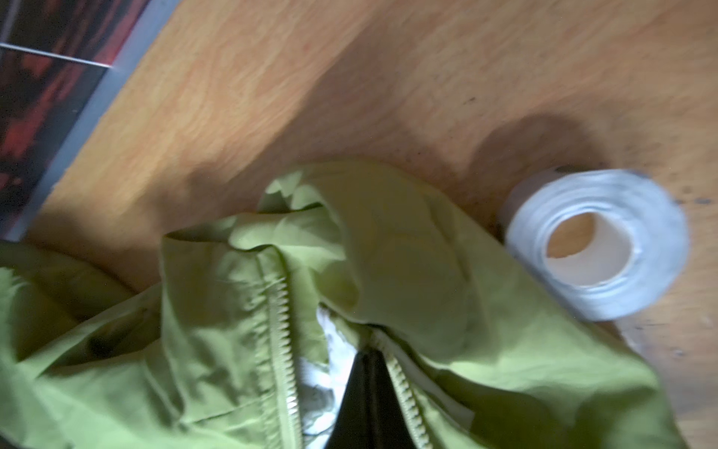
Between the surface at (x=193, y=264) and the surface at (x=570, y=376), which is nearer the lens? the surface at (x=570, y=376)
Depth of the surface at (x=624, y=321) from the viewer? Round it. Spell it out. twelve centimetres
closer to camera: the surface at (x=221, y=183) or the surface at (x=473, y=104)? the surface at (x=473, y=104)
